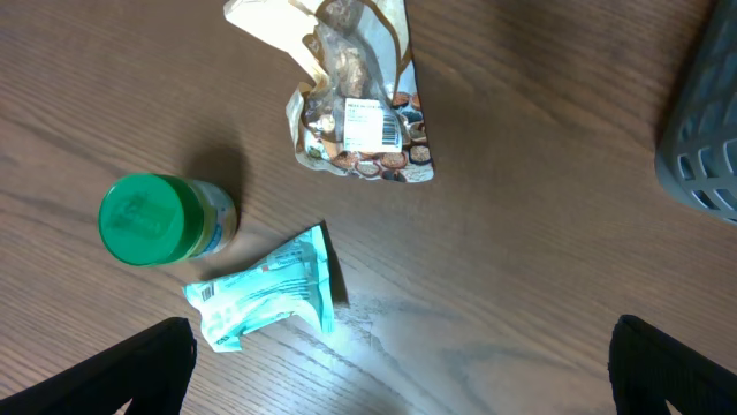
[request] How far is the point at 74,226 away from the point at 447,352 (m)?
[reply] 0.366 m
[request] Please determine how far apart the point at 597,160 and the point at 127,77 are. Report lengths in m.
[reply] 0.430 m
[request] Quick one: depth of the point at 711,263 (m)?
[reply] 0.295 m
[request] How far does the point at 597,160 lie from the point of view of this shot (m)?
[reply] 0.307 m
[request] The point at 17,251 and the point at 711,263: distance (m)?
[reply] 0.618 m
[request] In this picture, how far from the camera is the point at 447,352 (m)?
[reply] 0.315 m
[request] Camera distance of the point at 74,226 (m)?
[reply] 0.354 m
